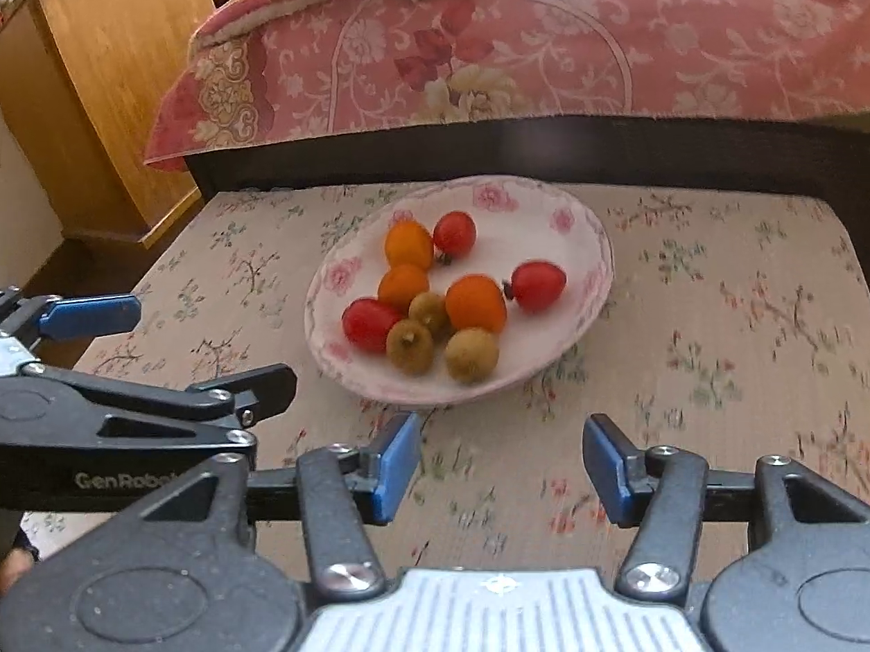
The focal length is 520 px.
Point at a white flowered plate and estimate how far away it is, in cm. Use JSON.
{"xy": [523, 219], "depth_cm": 33.9}
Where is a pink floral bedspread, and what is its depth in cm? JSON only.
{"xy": [597, 34], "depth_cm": 31.3}
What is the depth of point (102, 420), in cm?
10.0
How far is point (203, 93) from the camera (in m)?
0.427
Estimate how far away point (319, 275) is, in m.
0.313
